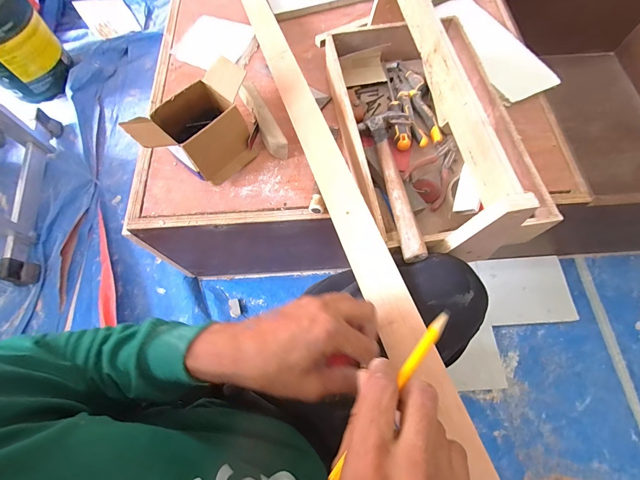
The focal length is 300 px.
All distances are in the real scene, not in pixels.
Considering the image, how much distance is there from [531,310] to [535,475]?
0.364 metres

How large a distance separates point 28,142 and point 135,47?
19.74 inches

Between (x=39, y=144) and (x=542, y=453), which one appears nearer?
(x=542, y=453)

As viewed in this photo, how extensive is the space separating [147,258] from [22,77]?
2.395 ft

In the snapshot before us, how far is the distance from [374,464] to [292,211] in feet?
1.421

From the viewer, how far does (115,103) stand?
108.2 cm

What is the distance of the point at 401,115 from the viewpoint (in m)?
0.552

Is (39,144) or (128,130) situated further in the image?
(39,144)

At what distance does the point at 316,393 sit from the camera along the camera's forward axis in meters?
0.263

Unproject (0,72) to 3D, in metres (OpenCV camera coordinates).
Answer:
(-0.986, -0.516, 0.937)

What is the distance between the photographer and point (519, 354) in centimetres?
76.6

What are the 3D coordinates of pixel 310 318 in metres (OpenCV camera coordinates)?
(-0.009, 0.070, 0.274)

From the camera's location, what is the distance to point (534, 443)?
0.695m

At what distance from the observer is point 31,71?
97.6cm

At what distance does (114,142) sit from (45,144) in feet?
0.612

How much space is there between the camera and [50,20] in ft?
3.824

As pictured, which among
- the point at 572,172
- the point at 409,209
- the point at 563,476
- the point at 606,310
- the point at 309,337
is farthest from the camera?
the point at 606,310

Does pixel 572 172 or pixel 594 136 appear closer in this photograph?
pixel 572 172

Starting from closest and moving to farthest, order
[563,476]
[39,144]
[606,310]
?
[563,476] < [606,310] < [39,144]

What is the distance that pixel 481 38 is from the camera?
2.238ft

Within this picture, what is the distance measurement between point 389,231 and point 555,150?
0.398 m

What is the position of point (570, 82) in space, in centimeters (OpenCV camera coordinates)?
(85.2, -53.4, 103.2)

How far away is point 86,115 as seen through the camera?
1036mm
